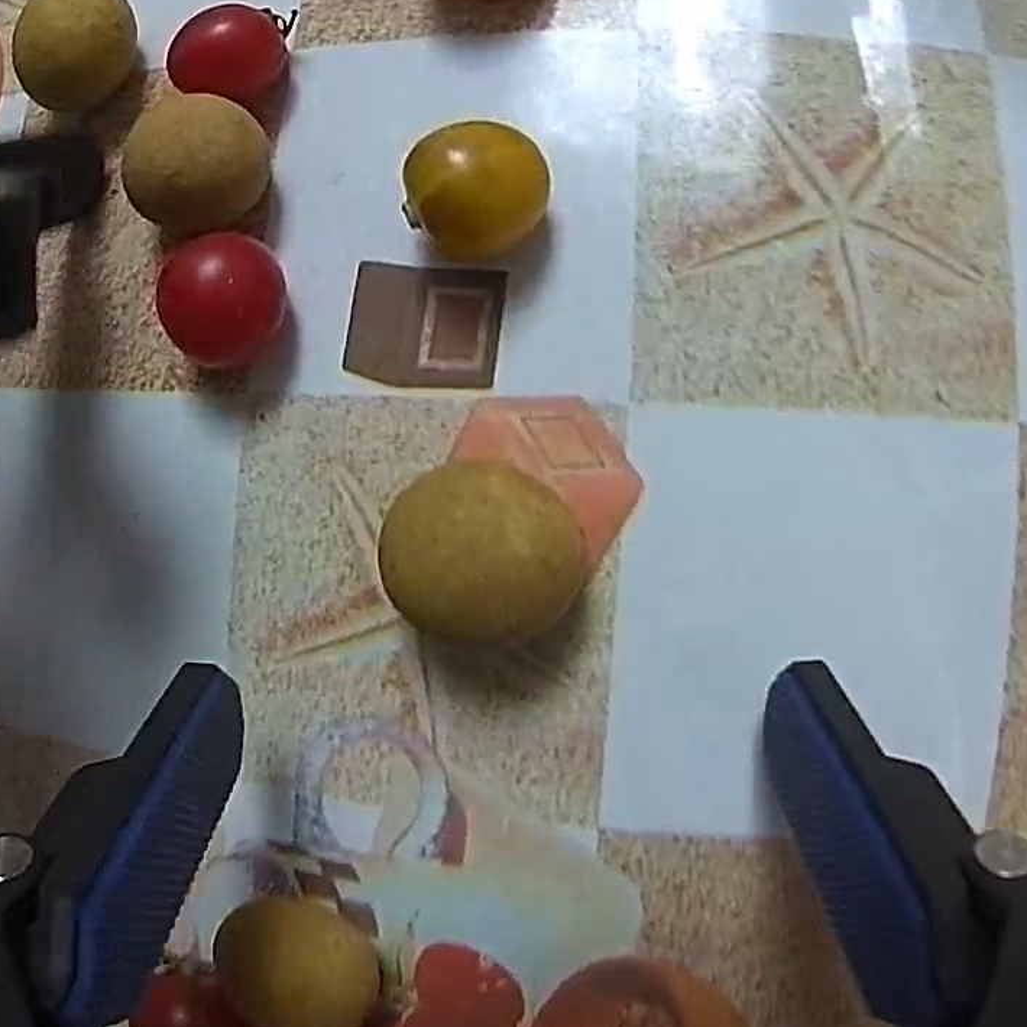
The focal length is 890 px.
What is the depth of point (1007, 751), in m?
0.12
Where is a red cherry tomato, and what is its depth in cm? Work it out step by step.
Pixel: (220, 294)
Edges: (220, 233), (220, 366)
Apparent size = 366 - 233 = 133 px
Physical size ≈ 2.1 cm
Depth = focal length × physical size / apparent size = 890 × 2.1 / 133 = 14.1 cm
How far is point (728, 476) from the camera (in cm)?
13.1
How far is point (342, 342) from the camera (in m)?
0.14
